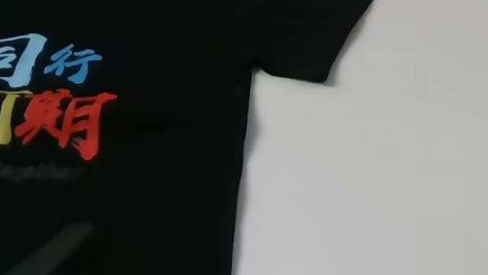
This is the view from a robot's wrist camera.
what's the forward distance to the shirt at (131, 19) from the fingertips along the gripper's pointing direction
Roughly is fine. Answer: 0.42 m
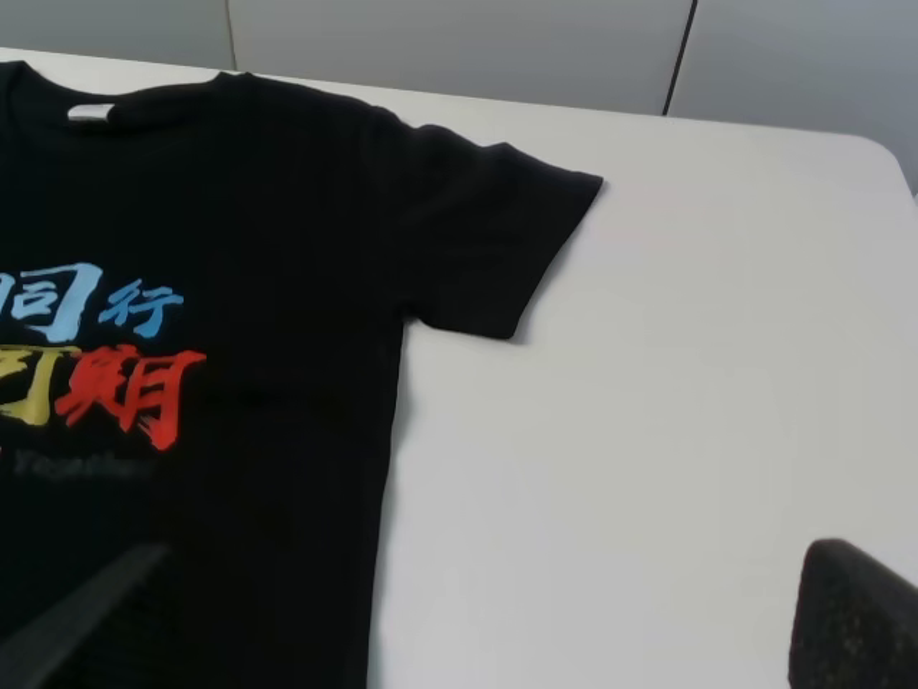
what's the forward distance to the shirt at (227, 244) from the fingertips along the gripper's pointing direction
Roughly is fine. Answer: 0.41 m
